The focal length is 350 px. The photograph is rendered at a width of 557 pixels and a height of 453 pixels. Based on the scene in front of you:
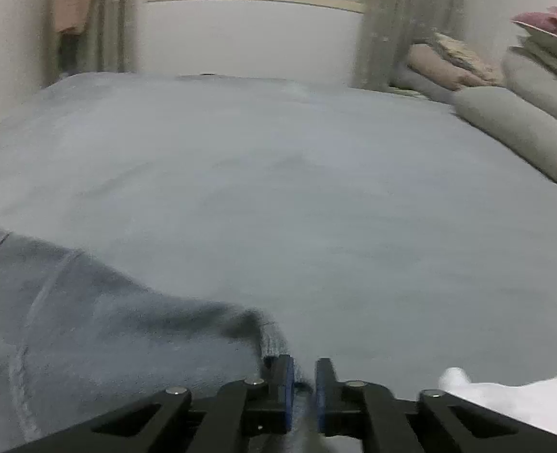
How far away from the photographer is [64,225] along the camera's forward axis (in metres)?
0.28

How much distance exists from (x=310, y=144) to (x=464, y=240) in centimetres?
25.2

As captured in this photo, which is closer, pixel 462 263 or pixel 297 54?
pixel 462 263

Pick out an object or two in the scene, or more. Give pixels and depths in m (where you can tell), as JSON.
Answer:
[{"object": "bed", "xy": [302, 197], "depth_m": 0.349}, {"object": "ribbed cuff", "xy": [276, 339]}, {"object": "white cloth", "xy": [543, 409]}]

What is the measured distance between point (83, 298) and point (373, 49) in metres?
2.38

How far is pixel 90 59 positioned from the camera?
1.82 meters

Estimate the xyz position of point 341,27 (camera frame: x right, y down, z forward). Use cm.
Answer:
(37.5, -130.6, 211.5)

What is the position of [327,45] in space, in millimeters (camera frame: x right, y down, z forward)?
(290, -1182, 2157)

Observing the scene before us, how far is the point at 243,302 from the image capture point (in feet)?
0.71

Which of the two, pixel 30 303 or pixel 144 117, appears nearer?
pixel 30 303

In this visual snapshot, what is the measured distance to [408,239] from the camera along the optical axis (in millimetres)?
305

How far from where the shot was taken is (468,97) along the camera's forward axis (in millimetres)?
939

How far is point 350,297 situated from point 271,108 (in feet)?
1.70

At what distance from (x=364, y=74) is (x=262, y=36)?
688mm

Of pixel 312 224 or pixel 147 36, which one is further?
pixel 147 36

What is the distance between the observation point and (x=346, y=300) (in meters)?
0.23

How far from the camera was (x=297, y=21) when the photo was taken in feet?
6.78

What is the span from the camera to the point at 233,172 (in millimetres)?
391
